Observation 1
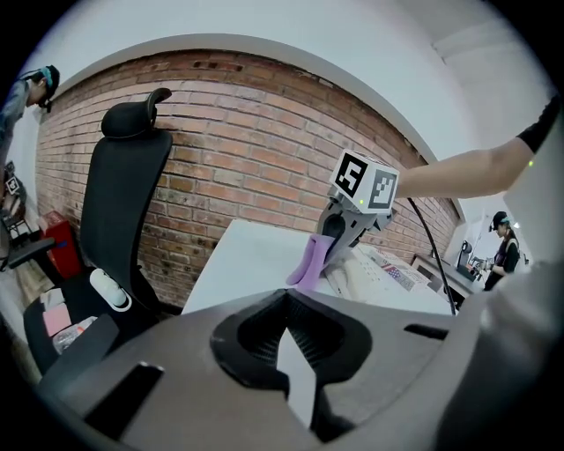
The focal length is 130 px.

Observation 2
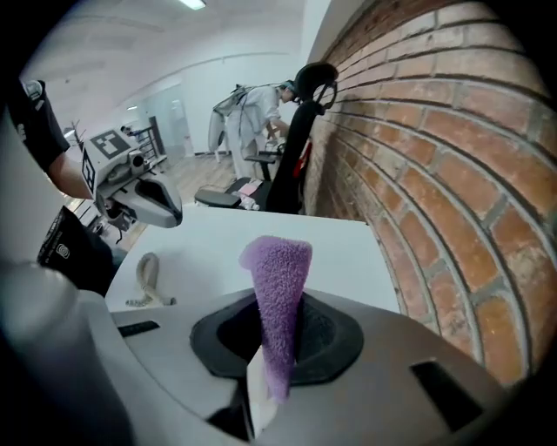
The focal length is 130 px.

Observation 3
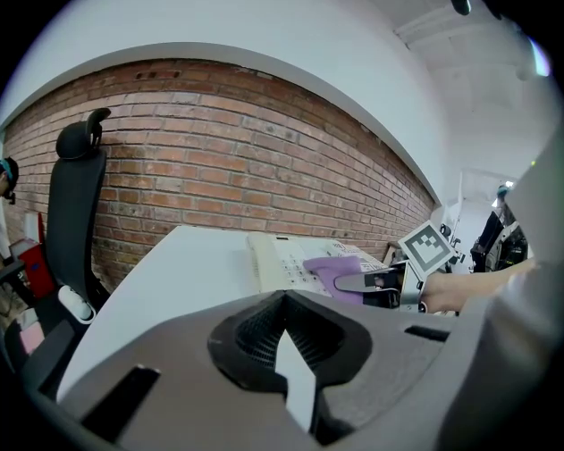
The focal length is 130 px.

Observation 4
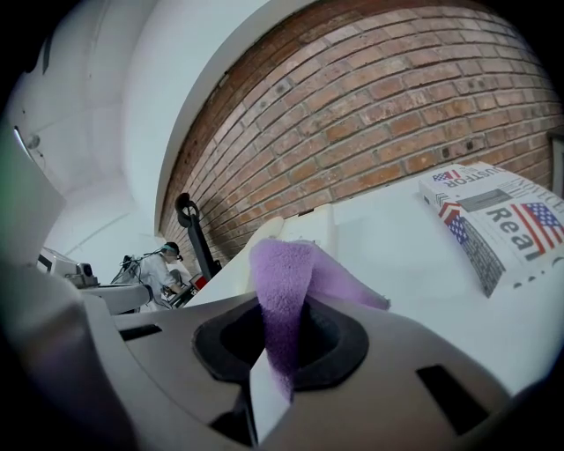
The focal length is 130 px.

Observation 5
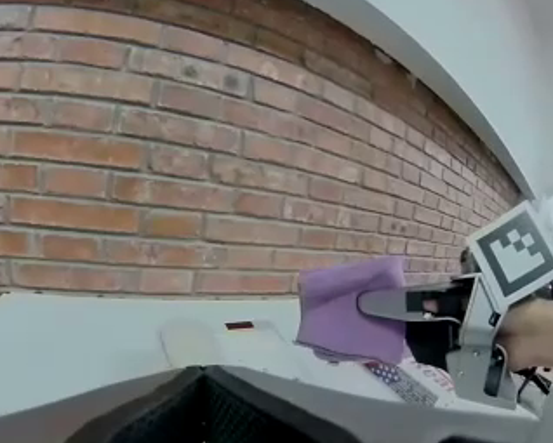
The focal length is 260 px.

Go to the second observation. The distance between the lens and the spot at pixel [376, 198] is twenty-nine centimetres.
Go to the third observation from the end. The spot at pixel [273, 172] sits fifty-five centimetres from the camera.
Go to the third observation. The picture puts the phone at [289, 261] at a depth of thirty-two centimetres.
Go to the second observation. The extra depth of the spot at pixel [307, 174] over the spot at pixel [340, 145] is eighty-five centimetres.
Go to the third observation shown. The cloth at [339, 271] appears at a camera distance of twenty-three centimetres.
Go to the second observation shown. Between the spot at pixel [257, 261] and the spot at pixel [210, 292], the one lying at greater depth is the spot at pixel [210, 292].
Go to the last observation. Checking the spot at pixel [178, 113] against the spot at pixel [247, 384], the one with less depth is the spot at pixel [247, 384].
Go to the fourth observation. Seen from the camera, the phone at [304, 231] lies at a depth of twenty-three centimetres.
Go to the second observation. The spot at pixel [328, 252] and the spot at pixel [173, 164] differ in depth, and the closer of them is the spot at pixel [328, 252].
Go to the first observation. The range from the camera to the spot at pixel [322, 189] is fifty-seven centimetres.
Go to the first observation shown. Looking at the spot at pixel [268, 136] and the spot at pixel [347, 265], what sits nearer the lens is the spot at pixel [347, 265].
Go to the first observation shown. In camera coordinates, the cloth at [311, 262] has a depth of twenty-three centimetres.
